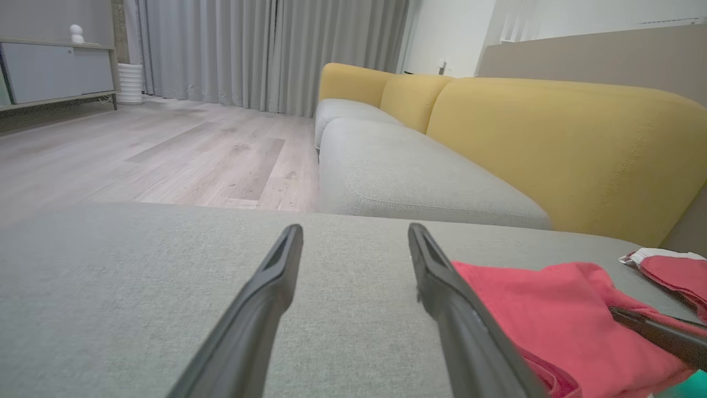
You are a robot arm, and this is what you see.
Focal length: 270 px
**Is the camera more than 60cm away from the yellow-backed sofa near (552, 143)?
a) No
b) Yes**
b)

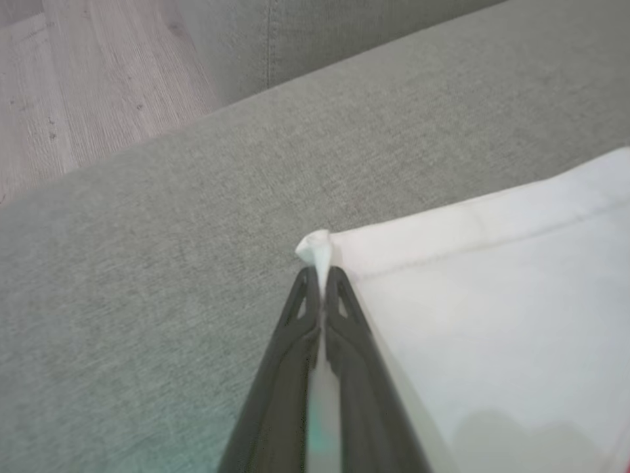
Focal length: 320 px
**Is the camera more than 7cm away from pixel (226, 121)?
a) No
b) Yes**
b)

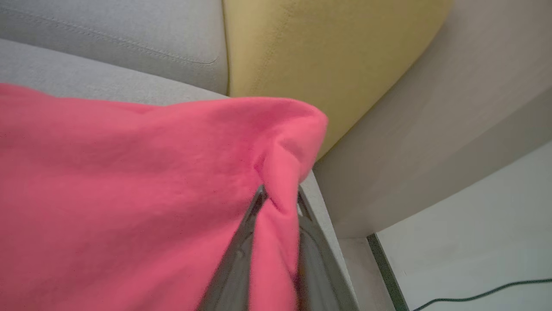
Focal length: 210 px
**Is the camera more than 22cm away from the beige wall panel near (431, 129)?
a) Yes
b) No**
a)

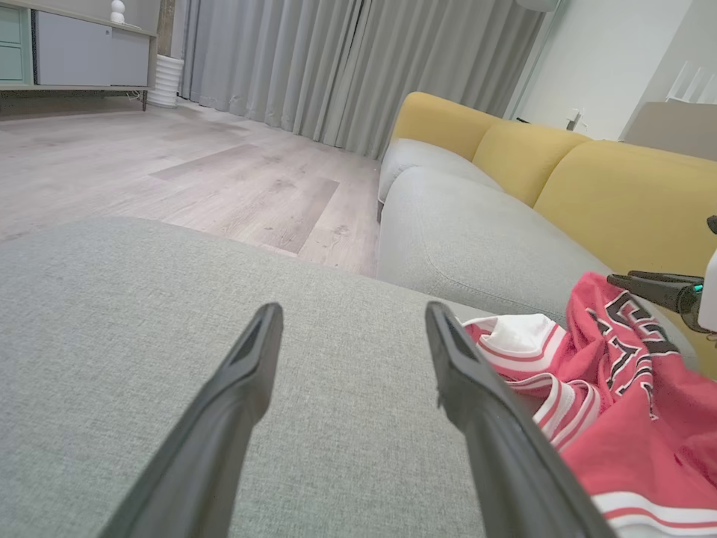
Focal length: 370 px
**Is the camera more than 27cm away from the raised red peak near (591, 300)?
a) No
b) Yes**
b)

